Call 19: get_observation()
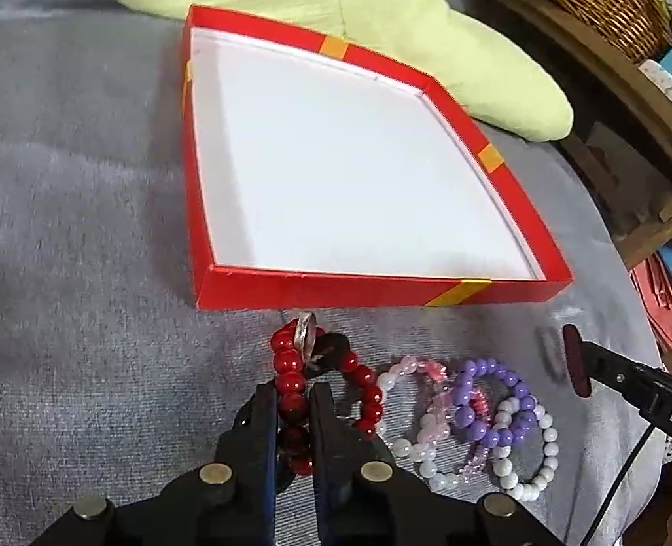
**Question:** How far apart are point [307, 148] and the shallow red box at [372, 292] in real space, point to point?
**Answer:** 11 cm

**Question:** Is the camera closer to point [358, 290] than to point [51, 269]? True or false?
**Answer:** false

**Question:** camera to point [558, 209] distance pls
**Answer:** 46 cm

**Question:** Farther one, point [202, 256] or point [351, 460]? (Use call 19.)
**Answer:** point [202, 256]

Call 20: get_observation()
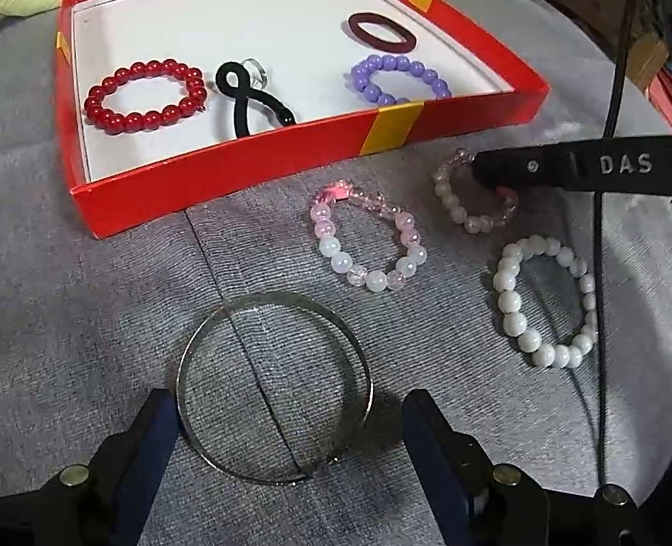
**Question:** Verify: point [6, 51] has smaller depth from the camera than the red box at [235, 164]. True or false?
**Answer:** false

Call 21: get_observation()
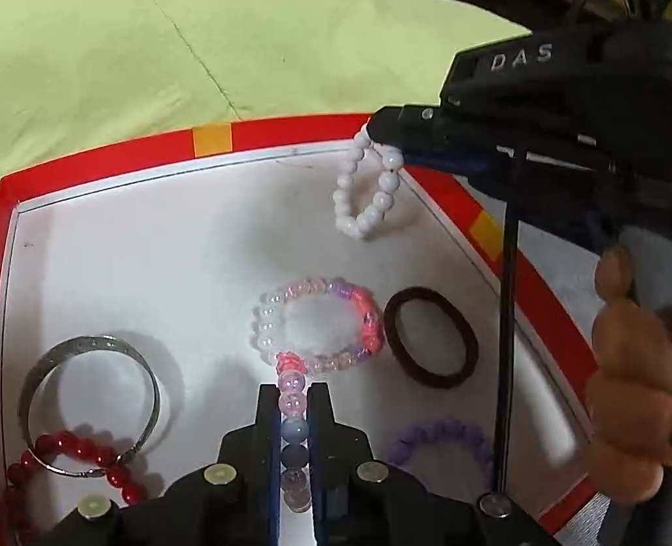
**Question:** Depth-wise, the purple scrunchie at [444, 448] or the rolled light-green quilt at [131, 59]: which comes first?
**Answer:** the purple scrunchie

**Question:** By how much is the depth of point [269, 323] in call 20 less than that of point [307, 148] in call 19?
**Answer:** 11 cm

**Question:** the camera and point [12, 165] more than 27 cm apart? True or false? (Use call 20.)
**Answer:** false

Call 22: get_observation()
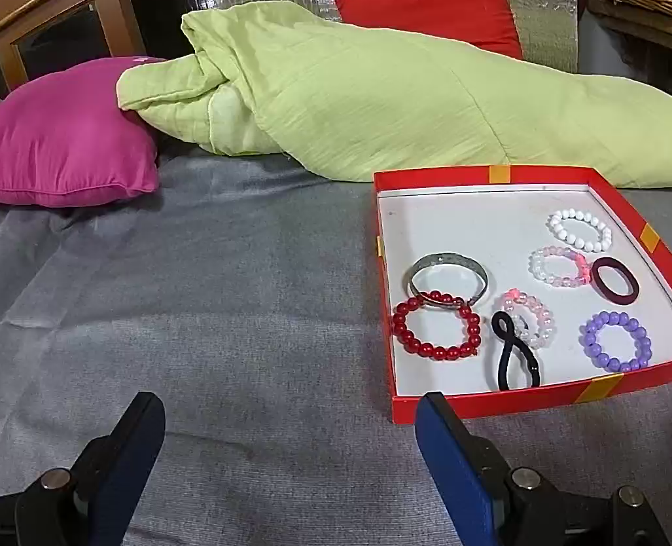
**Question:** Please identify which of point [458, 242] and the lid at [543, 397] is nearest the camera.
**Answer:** the lid at [543, 397]

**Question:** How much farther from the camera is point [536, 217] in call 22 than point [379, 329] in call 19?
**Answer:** 17 cm

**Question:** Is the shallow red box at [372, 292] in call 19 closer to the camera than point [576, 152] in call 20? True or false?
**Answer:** false

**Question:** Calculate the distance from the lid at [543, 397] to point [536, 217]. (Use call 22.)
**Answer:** 22 cm

